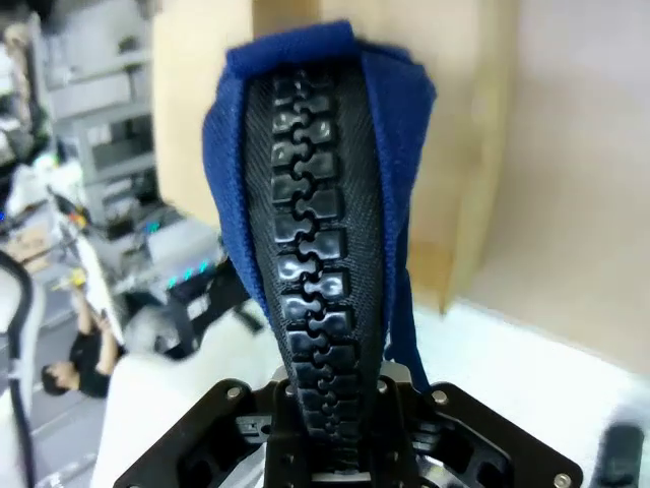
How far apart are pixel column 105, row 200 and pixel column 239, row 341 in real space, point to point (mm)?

approximately 1569 mm

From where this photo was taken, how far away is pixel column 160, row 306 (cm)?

approximately 219.7 cm

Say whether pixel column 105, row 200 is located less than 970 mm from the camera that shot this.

no

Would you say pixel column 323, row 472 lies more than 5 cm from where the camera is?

yes

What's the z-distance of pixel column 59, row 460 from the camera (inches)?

approximately 89.9 in

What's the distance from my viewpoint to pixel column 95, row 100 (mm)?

approximately 2303 mm

